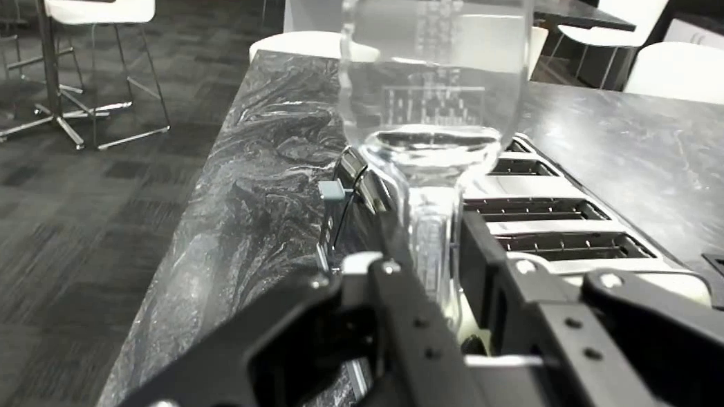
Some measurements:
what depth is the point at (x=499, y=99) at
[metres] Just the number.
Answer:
0.156
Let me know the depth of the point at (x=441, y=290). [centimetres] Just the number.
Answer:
15.9
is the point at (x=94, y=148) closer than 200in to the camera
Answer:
yes
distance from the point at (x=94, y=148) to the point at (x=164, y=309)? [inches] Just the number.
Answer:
100.9
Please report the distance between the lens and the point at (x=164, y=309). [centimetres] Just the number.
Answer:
50.3
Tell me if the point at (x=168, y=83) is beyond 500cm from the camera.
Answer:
no
